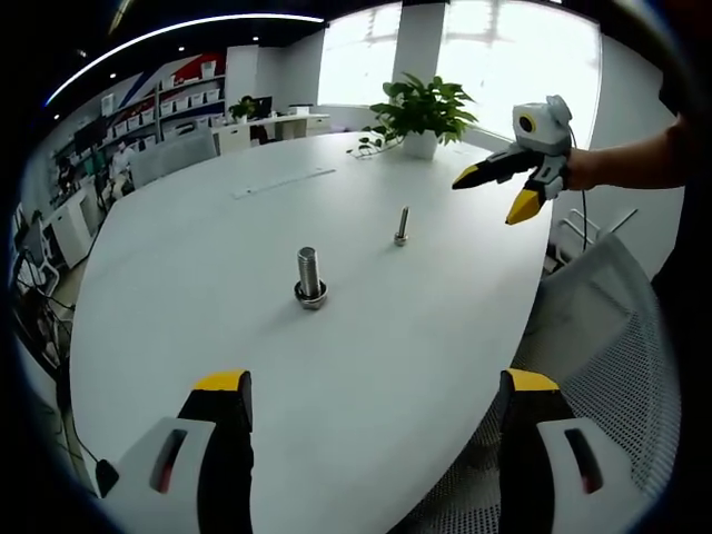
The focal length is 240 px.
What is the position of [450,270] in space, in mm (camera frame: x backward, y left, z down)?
(-314, -114, -2)

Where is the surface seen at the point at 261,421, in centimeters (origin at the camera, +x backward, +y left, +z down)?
(-14.6, 8.4, 11.8)

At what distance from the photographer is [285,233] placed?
349 millimetres

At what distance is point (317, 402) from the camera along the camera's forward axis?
16.7cm

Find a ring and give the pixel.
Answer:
(309,293)

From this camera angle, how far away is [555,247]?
1.08m

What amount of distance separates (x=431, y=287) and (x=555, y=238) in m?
1.37

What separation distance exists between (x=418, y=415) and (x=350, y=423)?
0.06 meters

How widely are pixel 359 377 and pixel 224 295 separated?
18.2 cm

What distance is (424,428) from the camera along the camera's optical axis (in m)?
0.16

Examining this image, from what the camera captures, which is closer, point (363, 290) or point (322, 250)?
point (363, 290)

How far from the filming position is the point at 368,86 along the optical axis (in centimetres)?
243.8

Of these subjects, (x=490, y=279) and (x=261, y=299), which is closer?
(x=261, y=299)

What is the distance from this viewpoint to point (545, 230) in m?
0.50

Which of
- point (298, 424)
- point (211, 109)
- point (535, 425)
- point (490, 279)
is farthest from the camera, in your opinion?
point (211, 109)

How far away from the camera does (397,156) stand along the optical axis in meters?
0.83

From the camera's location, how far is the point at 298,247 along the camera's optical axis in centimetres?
32.2

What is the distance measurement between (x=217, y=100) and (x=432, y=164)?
3.81 m
